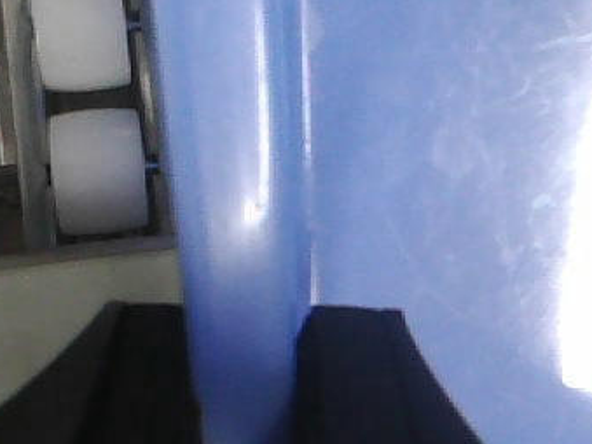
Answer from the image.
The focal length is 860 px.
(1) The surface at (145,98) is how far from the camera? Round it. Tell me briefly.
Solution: About 24 cm from the camera.
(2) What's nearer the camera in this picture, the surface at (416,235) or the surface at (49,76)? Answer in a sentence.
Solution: The surface at (416,235) is closer to the camera.
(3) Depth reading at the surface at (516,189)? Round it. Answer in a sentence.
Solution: The surface at (516,189) sits about 17 cm away.
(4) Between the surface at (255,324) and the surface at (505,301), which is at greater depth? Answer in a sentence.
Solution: That's the surface at (505,301).
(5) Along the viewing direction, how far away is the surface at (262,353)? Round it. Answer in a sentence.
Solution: The camera is 10 cm from the surface at (262,353).
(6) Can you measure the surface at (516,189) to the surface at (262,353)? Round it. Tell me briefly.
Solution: Roughly 9 cm in a straight line.
